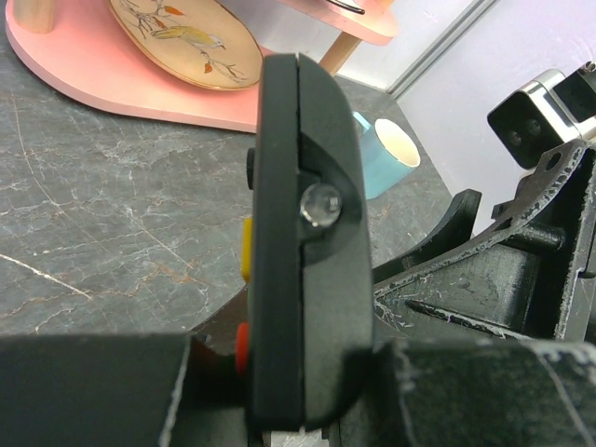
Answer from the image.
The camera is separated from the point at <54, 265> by 28 cm.
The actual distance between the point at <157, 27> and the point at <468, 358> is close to 51 cm.
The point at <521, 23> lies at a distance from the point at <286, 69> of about 86 cm.
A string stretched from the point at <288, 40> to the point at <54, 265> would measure 58 cm.
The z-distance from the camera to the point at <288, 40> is 68 cm.
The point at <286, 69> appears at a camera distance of 7 cm.
